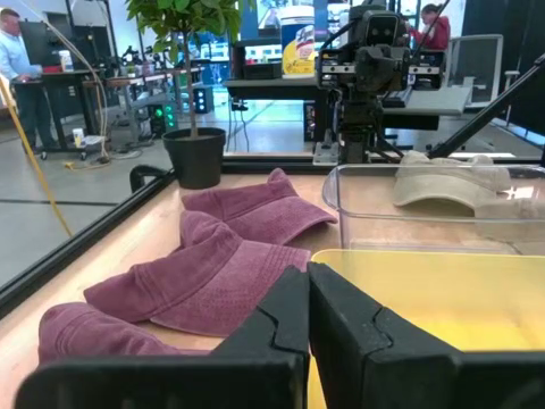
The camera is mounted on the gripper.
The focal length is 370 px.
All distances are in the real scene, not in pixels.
How far is the point at (298, 74) away from the point at (327, 359)?
124.2 cm
How far is the point at (333, 67) away from the point at (422, 317)?
36.5 cm
How far is the point at (153, 125) away from the point at (493, 172)?
513.4 cm
How much distance separates the camera from the point at (422, 317)?
34.8 cm
